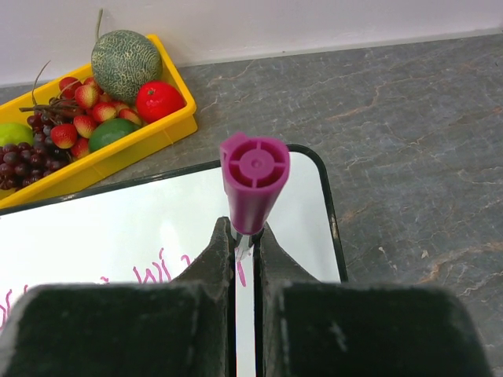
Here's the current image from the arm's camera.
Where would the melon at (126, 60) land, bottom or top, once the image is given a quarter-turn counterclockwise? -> Bottom.
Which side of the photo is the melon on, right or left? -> Left.
